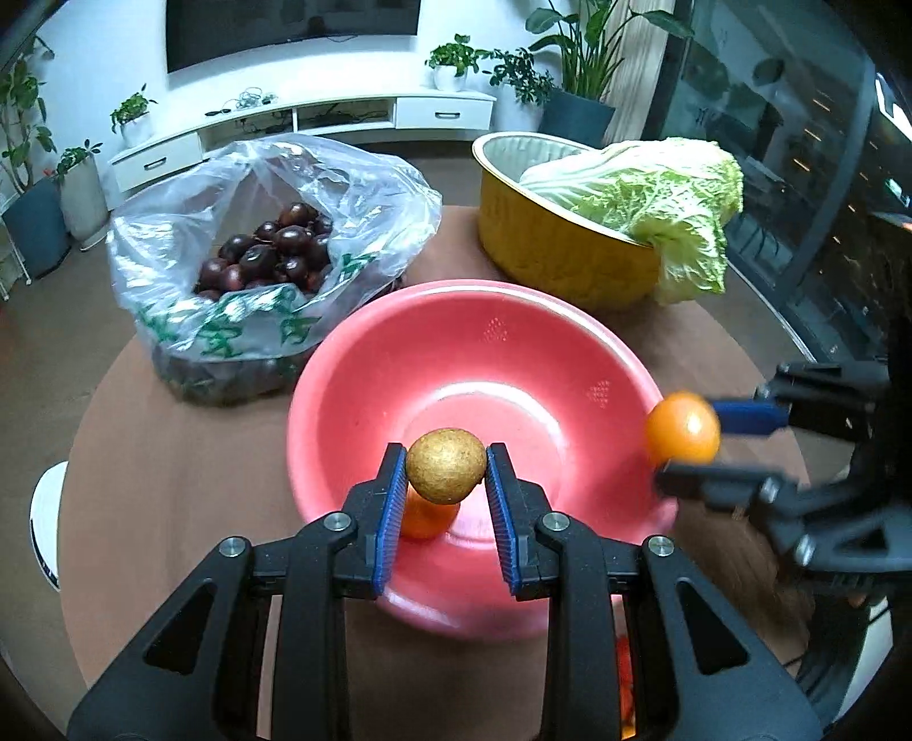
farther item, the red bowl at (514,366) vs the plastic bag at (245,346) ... red bowl
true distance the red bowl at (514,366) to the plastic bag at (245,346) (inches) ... 6.6
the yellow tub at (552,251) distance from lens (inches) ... 10.5
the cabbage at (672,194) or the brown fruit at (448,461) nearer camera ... brown fruit
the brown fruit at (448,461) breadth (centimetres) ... 2.6
